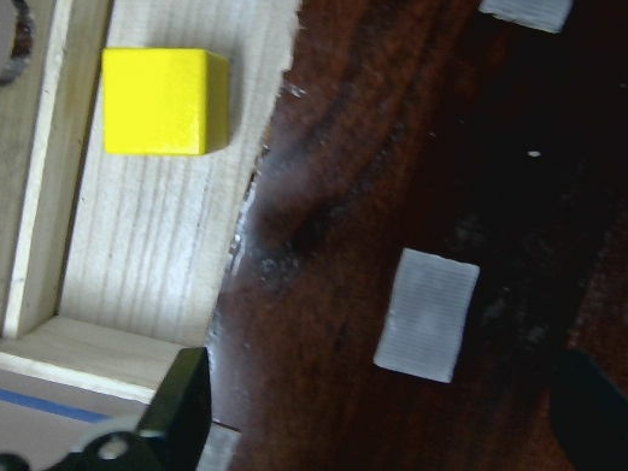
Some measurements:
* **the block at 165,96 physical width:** 5 centimeters
